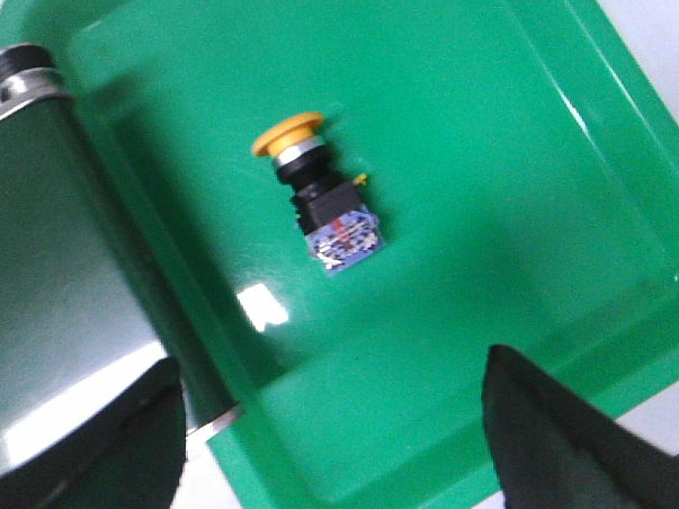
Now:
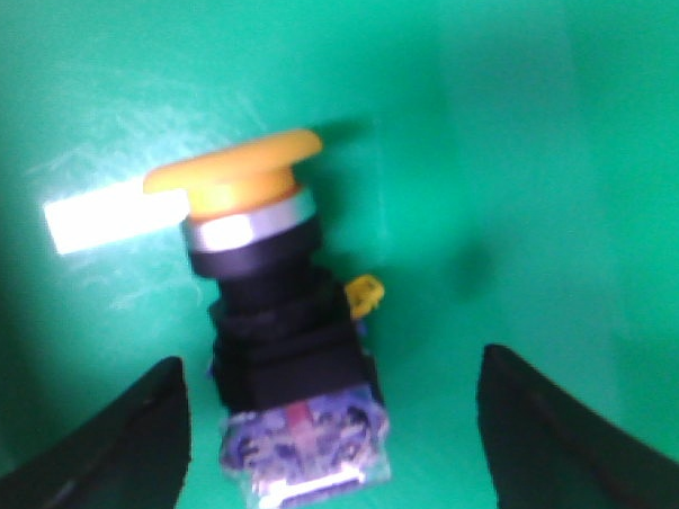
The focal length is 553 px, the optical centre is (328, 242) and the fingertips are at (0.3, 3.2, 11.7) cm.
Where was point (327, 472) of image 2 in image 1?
[356, 248]
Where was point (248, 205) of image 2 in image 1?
[295, 142]
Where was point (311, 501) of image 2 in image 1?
[352, 264]
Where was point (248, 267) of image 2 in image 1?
[300, 166]
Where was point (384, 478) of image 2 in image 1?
[382, 246]
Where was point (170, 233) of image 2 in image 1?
[268, 171]
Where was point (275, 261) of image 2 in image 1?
[310, 162]
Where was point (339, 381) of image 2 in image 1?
[350, 203]
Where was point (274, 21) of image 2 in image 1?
[289, 82]
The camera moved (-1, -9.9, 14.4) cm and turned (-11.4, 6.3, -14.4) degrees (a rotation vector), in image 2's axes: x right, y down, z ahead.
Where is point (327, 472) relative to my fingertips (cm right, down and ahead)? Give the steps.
Match in image 1: (356, 248)
Lens distortion: small
With the camera's turn undone = (356, 248) rotated by (11.4, -6.3, 14.4) degrees = (307, 137)
Shift in y = 137 − 472 = -335 px
Pixels from centre = 137 − 242 = -105 px
Depth = (focal length × move down − pixels from centre × move ahead) / shift = (553 × (-9.9) − (-105) × 14.4) / (-335) = (-5474.7 − (-1512)) / (-335) = -3962.7 / (-335) = 11.8 cm
Right of the camera = (x − centre x) × depth / focal length = (327 − 328) × 11.8 / 553 = 0.0 cm
Down from the camera = (y − centre y) × depth / focal length = (472 − 242) × 11.8 / 553 = 4.9 cm
Offset = (right, down, depth) − fingertips = (0.0, 4.9, 11.8) − (0.3, 3.2, 11.7) = (-0.3, 1.7, 0.1) cm
Between the fingers? maybe
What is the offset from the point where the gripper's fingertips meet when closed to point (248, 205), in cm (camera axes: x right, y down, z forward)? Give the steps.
Match in image 1: (295, 142)
Lens distortion: small
With the camera's turn undone = (295, 142) rotated by (11.4, -6.3, 14.4) degrees = (272, 8)
Shift in y = 8 − 205 = -197 px
Pixels from centre = 8 − 242 = -234 px
Depth = (focal length × move down − pixels from centre × move ahead) / shift = (553 × (-9.9) − (-234) × 14.4) / (-197) = (-5474.7 − (-3369.6)) / (-197) = -2105.1 / (-197) = 10.7 cm
Right of the camera = (x − centre x) × depth / focal length = (248 − 328) × 10.7 / 553 = -1.5 cm
Down from the camera = (y − centre y) × depth / focal length = (205 − 242) × 10.7 / 553 = -0.7 cm
Offset = (right, down, depth) − fingertips = (-1.5, -0.7, 10.7) − (0.3, 3.2, 11.7) = (-1.8, -3.9, -1.0) cm
Between the fingers? no
